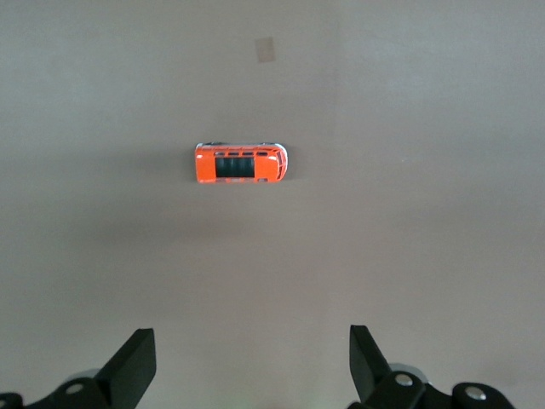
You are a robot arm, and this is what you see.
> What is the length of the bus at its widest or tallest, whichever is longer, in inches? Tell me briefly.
Somewhere around 4.7 in.
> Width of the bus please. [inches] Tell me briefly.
Best guess: 2.0 in.
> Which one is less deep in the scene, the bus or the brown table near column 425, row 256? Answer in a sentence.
That would be the bus.
